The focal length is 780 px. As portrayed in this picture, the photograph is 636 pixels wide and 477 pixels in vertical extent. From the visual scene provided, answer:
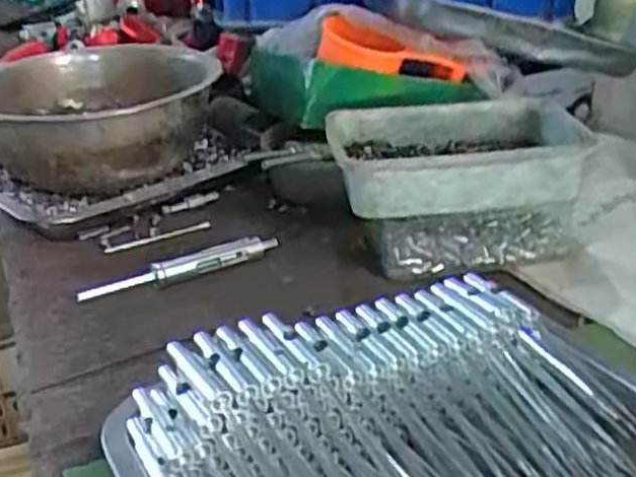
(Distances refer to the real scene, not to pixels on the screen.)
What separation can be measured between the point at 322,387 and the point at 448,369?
2.91 inches

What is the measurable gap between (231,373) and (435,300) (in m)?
0.13

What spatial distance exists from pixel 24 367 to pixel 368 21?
1.182 feet

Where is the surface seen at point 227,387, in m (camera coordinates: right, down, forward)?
(-0.041, 0.068, 0.352)

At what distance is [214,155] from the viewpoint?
65.6 cm

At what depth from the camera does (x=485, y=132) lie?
22.40 inches

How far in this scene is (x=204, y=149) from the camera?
0.66 meters

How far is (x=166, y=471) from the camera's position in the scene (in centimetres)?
33.6

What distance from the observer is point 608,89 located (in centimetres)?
73.2

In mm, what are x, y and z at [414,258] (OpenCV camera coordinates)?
(66, 14, 537)

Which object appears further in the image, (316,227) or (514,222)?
(316,227)

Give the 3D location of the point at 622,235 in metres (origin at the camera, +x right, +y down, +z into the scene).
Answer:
(0.220, -0.002, 0.575)

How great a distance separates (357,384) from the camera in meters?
0.38

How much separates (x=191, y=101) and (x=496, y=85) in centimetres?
24.2

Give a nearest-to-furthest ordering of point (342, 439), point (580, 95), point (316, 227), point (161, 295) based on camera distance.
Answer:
point (342, 439) → point (161, 295) → point (316, 227) → point (580, 95)

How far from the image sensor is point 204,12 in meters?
0.69

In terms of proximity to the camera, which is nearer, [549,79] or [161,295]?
[161,295]

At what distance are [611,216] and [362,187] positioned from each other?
0.22 meters

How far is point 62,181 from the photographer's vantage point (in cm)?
62.0

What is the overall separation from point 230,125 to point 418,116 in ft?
0.62

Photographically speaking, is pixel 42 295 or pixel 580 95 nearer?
pixel 42 295

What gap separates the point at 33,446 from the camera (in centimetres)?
41.0

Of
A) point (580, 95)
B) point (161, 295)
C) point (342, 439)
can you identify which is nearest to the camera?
point (342, 439)
